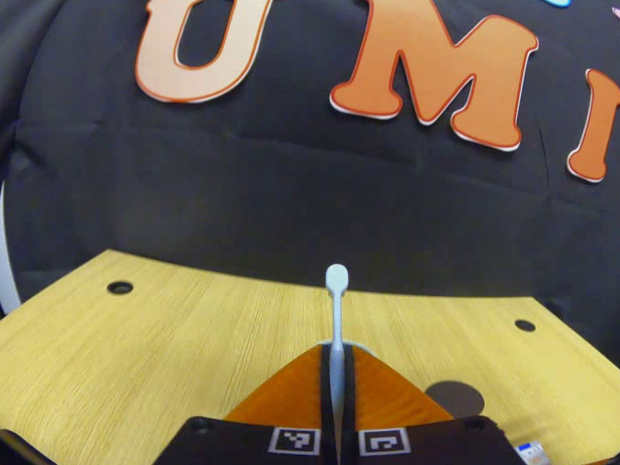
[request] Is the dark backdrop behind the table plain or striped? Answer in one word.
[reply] Plain
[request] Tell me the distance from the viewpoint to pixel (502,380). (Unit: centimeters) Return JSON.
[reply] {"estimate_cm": 34.9}
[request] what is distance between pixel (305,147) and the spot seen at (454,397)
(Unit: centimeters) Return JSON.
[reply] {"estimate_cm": 52.3}
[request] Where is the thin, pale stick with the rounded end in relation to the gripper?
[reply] The pale stick is held upright between the gripper's fingers.
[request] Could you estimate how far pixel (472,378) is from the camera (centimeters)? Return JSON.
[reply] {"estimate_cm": 36.5}
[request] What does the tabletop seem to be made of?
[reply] Light wood or wood laminate
